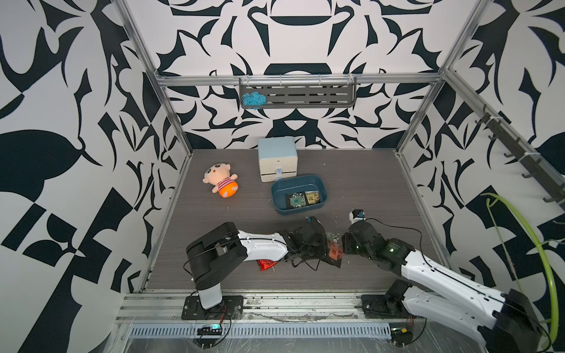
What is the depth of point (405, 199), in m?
1.045
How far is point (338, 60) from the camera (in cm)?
89.7
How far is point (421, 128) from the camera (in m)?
1.092
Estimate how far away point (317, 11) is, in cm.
76.9
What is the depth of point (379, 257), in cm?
58.9
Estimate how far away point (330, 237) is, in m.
0.907
